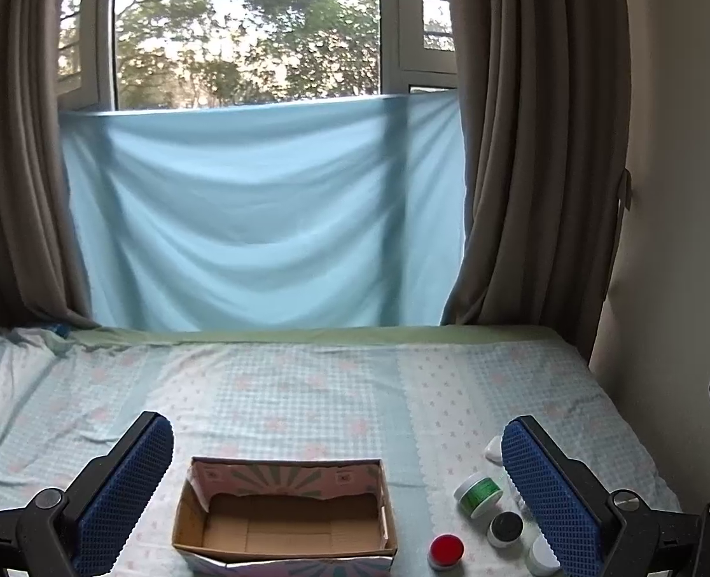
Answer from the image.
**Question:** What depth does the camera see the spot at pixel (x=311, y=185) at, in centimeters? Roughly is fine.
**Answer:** Depth: 111 cm.

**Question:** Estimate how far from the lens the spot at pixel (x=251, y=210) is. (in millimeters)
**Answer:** 1135 mm.

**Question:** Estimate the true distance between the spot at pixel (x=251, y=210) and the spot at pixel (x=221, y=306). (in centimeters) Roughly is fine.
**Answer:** About 35 cm, straight-line.

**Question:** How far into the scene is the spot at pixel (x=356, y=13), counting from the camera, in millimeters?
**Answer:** Close to 931 mm.

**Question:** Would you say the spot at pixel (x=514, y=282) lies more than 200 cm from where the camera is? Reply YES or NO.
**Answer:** NO

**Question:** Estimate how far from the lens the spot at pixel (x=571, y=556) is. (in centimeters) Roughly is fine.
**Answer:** The camera is 7 cm from the spot at pixel (x=571, y=556).

